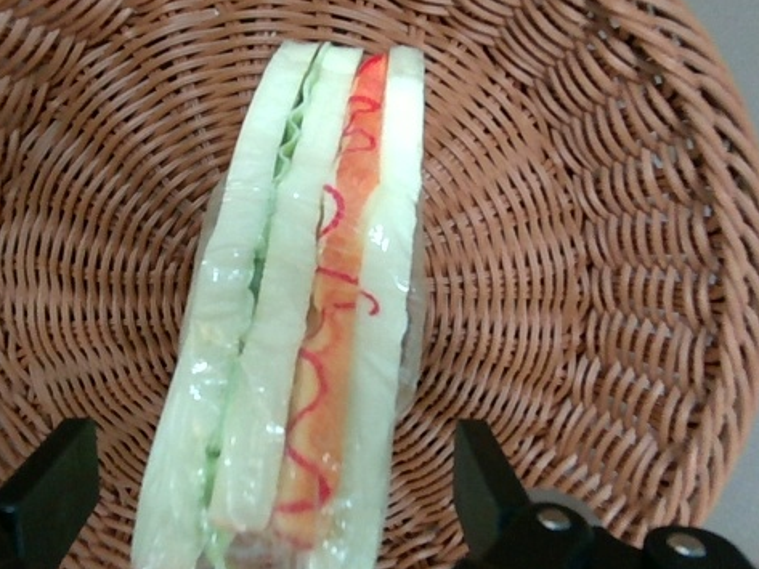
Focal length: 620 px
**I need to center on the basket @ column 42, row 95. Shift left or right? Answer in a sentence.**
The side of the gripper that the basket @ column 42, row 95 is on is the left.

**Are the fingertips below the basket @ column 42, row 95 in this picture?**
Yes.

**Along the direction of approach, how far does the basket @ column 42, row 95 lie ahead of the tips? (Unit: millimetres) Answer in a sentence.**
Projected onto the approach axis, the distance from the fingertips to the basket @ column 42, row 95 comes to 67 mm.

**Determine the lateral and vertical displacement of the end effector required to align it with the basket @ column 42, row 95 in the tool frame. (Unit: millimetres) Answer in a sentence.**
The in-plane displacement from the gripper axis to the basket @ column 42, row 95 amounts to 86 mm to the left and 90 mm up.

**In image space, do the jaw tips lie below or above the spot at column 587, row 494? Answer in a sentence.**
In the image, the jaw tips are above the spot at column 587, row 494.

